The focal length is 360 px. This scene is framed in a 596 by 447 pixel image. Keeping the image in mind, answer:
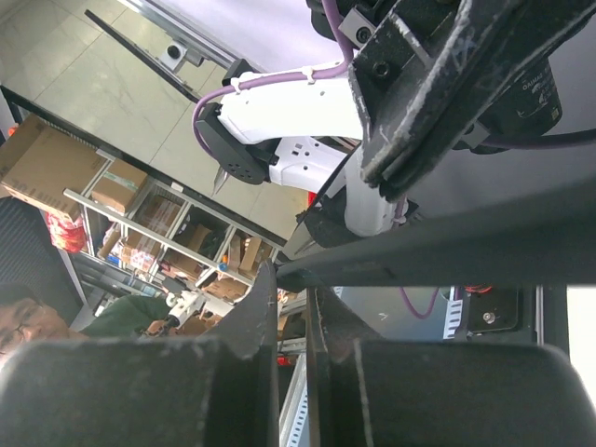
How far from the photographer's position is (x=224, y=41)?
0.713 meters

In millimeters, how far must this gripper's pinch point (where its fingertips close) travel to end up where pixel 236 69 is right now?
319

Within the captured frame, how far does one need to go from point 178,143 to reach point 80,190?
71.8 centimetres

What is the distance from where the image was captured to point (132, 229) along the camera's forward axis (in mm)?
2578

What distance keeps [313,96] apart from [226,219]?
2.474m

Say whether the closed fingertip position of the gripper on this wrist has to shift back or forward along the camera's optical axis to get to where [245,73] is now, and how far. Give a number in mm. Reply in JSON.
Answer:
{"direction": "forward", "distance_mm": 240}

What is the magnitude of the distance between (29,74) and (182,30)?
2412 mm

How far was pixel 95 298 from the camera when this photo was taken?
3522 mm

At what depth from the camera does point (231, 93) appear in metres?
0.379

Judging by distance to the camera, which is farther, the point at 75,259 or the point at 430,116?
the point at 75,259

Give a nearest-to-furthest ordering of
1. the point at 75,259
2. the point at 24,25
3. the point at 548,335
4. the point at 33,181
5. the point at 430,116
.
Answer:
the point at 430,116 < the point at 548,335 < the point at 33,181 < the point at 24,25 < the point at 75,259

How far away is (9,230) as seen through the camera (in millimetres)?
2585

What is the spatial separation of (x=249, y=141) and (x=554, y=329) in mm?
386

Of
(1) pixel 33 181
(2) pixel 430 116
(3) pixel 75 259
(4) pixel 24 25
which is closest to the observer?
(2) pixel 430 116

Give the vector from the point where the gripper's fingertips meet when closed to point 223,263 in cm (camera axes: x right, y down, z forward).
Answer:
(-53.8, 23.1, 246.0)

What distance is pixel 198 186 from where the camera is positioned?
2.610 m

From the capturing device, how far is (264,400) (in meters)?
0.054

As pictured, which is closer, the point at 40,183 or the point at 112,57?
the point at 40,183

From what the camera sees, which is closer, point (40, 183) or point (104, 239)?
point (40, 183)

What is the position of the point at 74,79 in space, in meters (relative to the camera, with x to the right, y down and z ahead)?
(-1.560, -1.036, 2.504)

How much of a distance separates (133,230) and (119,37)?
86.99 inches

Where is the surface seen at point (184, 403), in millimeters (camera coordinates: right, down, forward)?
(-10, 15, 30)

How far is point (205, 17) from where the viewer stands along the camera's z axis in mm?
679

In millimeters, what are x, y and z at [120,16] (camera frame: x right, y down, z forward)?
(-1365, -1623, 2750)

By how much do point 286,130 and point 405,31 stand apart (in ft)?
0.793

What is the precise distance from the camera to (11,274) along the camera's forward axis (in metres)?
2.802

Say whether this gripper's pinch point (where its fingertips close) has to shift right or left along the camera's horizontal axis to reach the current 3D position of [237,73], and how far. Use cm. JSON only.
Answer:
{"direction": "left", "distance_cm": 6.5}
